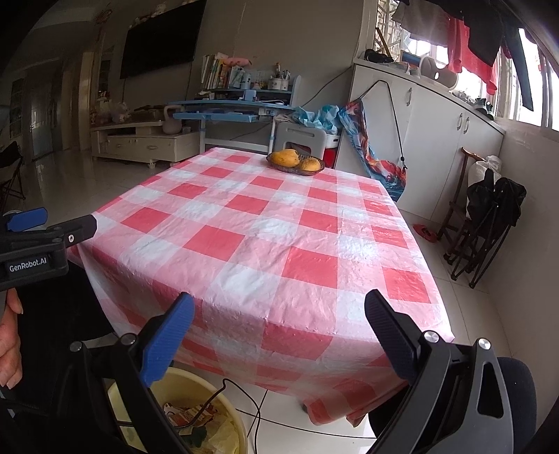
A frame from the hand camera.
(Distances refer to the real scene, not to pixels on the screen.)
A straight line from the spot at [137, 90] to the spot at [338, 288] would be 2665 mm long.
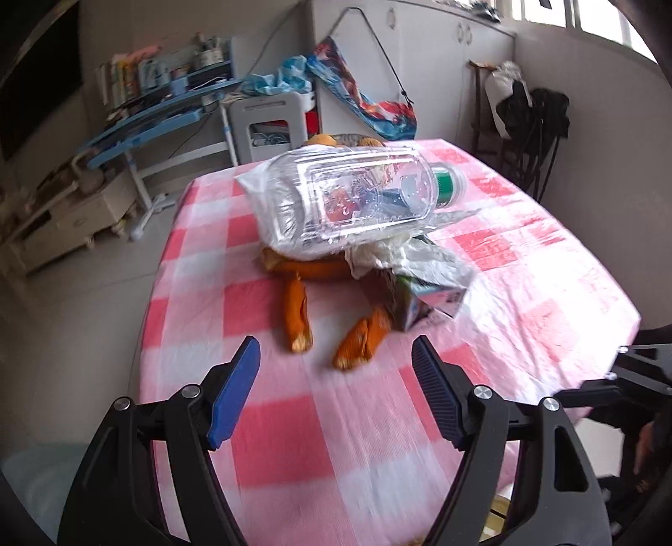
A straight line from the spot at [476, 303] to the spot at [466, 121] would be 1511 mm long.
